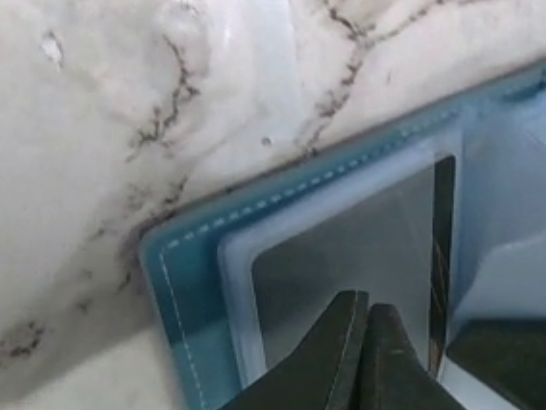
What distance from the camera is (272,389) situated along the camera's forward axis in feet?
0.319

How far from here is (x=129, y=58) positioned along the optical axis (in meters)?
0.124

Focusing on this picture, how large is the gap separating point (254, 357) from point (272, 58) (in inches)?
2.46

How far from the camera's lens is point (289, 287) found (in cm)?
15.7

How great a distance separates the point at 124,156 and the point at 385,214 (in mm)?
59

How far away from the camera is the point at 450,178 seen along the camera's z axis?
0.557 ft

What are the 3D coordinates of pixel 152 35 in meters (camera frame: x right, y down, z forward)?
(-0.019, -0.027, 0.124)

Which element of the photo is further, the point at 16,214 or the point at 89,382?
the point at 89,382

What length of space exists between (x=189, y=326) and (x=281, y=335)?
0.071 ft

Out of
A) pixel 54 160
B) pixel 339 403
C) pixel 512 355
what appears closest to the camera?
pixel 339 403

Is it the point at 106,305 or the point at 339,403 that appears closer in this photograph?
the point at 339,403

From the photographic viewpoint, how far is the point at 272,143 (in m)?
0.146

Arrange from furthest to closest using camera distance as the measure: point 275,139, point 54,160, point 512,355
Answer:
point 512,355
point 275,139
point 54,160

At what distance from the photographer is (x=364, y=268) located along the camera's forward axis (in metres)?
0.166

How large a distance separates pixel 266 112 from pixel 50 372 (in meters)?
0.062

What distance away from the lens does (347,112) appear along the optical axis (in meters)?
0.152

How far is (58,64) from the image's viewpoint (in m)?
0.119

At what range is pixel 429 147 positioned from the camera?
0.162 metres

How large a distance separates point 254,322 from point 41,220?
4.8cm

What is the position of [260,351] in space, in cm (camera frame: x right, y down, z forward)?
(-0.2, 3.1, 16.0)

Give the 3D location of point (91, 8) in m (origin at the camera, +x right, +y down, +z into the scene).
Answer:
(-0.026, -0.029, 0.118)

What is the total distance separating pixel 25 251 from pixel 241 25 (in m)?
0.052

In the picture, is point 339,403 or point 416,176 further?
point 416,176
